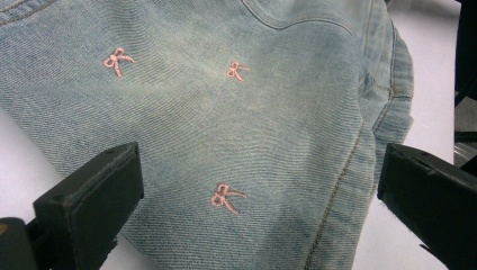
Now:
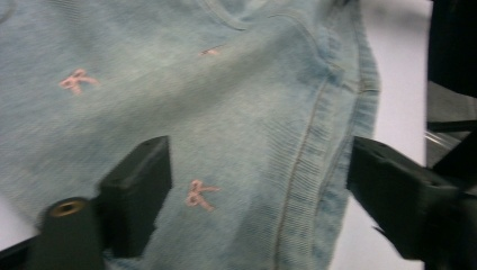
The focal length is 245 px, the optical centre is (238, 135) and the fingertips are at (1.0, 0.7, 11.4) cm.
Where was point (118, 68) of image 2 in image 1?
[153, 48]
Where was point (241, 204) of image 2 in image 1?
[269, 213]
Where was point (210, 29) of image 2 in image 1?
[240, 21]
